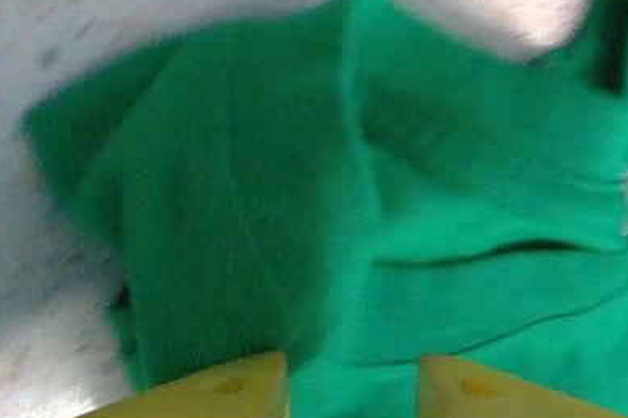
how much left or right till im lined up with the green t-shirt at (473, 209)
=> right 25 millimeters
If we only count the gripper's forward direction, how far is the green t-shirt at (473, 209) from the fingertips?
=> approximately 45 millimeters
